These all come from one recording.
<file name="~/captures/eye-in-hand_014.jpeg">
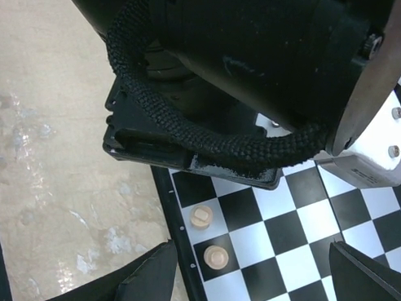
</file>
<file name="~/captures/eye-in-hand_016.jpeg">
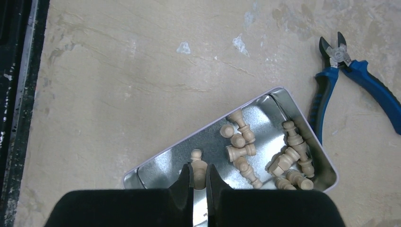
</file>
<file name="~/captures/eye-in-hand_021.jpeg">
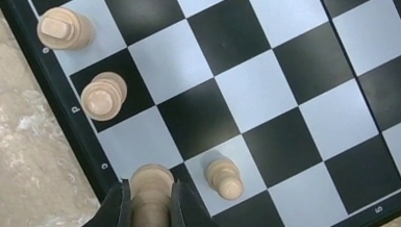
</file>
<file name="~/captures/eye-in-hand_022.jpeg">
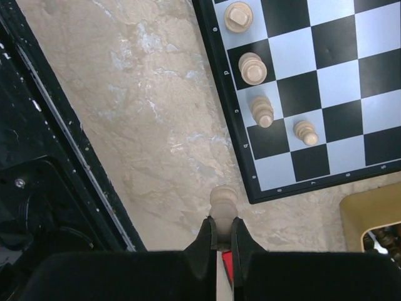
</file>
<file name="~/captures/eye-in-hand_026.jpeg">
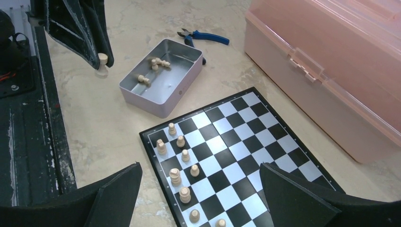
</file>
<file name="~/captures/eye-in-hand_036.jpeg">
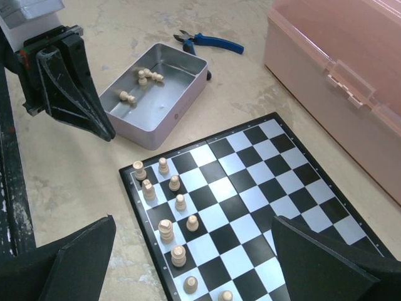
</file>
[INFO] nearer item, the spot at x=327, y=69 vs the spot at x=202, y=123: The spot at x=327, y=69.
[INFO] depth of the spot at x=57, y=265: 8.2 centimetres.
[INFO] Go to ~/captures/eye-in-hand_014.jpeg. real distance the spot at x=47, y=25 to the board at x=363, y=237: 36.0 centimetres.
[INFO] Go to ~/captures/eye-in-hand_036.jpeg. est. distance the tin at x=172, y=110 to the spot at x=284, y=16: 24.9 centimetres.
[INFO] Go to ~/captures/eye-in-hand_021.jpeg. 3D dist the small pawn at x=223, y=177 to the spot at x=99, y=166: 6.2 centimetres.
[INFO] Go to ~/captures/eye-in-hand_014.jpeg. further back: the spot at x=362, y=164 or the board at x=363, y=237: The board at x=363, y=237.
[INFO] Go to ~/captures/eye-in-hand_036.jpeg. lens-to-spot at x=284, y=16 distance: 46.1 centimetres.
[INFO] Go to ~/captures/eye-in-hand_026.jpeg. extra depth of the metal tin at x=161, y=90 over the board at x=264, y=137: 7.6 centimetres.
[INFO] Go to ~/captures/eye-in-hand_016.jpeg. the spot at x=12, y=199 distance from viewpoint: 25.1 centimetres.
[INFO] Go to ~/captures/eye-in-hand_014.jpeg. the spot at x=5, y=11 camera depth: 37.3 centimetres.
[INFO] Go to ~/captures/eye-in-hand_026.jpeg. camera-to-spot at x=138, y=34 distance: 61.5 centimetres.
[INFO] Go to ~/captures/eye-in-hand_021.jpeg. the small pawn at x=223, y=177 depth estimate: 21.0 centimetres.
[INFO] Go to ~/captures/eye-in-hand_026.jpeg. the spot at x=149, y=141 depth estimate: 40.1 centimetres.
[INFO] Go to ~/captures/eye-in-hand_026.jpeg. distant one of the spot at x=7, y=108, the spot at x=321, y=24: The spot at x=7, y=108.
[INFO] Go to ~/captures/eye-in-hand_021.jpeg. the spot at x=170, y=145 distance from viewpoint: 22.6 centimetres.
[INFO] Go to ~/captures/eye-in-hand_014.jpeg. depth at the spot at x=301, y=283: 28.9 centimetres.
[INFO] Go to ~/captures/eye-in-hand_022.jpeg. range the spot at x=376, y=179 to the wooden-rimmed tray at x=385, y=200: 2.3 centimetres.
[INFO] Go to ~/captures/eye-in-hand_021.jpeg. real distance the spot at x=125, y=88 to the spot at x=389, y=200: 14.7 centimetres.
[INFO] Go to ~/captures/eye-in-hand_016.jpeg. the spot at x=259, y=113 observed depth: 25.2 centimetres.
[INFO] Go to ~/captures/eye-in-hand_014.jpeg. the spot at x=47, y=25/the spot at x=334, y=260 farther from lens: The spot at x=47, y=25.
